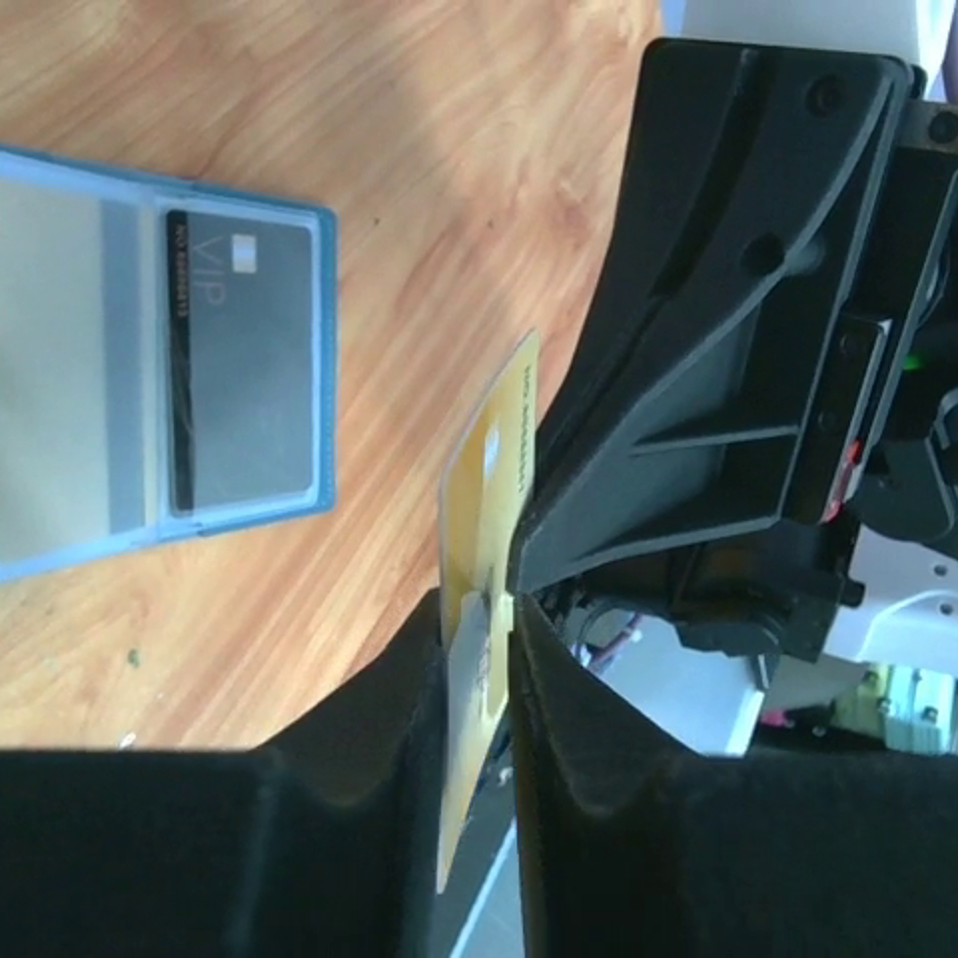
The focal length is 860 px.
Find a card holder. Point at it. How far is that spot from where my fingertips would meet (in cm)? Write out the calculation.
Where the fingertips would meet: at (480, 595), depth ≈ 14.9 cm
Card holder: at (66, 314), depth ≈ 20.4 cm
Ahead = object depth - fingertip depth = 20.4 - 14.9 = 5.5 cm
Right of the fingertips ≈ -9.9 cm
Down from the fingertips ≈ -6.0 cm
Total distance = √(ahead² + right² + down²) = √(5.5² + (-9.9)² + (-6.0)²) = 12.8 cm
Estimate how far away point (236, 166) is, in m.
0.260
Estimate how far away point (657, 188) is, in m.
0.184
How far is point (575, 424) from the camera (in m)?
0.169
